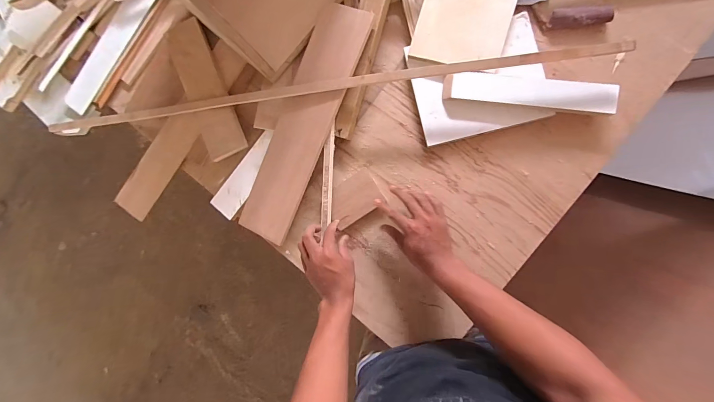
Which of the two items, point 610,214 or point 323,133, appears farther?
point 610,214

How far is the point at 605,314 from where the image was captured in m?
1.048

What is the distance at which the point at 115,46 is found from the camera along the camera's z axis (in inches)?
30.24

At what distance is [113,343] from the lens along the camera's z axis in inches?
64.18

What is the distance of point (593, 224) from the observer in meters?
1.111

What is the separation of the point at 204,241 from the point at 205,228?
0.065 m

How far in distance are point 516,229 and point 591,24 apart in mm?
406

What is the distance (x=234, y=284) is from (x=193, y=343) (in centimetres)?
33.9

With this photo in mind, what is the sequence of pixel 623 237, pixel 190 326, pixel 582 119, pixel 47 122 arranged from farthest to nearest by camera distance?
pixel 190 326, pixel 623 237, pixel 47 122, pixel 582 119

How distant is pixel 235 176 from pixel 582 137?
685mm

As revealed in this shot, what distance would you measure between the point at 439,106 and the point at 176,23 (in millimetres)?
615

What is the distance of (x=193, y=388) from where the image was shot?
152.0 cm

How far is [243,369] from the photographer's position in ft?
4.865

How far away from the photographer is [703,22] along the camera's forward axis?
56.6 centimetres

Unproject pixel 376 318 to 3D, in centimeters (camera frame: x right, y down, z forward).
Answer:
(4.0, 23.5, 64.5)

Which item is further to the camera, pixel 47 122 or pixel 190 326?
pixel 190 326

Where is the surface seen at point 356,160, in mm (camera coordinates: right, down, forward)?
(0, -85, 669)

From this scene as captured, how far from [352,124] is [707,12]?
0.651 m

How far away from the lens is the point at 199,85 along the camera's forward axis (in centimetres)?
69.6

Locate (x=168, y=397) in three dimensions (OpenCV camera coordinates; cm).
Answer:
(-89.6, 93.4, 153.2)

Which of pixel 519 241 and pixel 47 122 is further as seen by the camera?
pixel 47 122

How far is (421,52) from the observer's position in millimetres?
628

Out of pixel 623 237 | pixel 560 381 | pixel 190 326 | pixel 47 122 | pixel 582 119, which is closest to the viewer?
pixel 560 381
